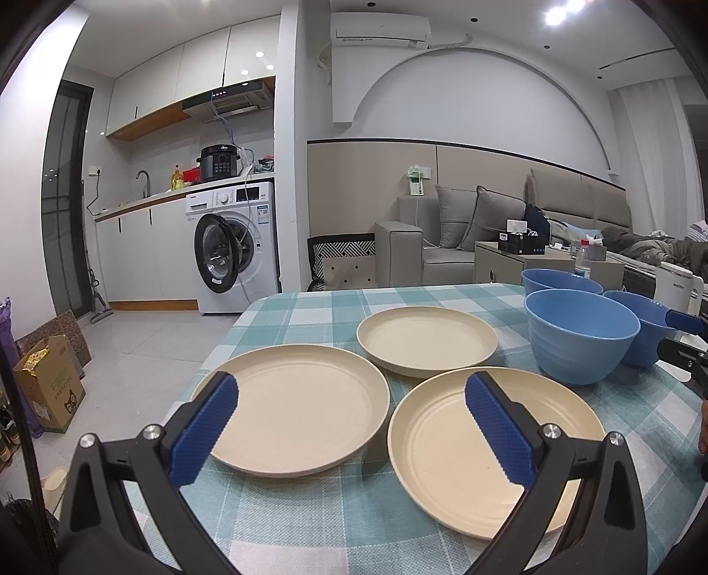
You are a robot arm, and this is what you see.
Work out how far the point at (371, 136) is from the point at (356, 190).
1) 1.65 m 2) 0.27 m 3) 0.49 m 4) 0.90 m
3) 0.49 m
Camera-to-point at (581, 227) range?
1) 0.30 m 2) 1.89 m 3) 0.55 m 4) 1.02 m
2) 1.89 m
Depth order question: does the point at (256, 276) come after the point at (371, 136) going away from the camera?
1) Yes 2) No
2) No
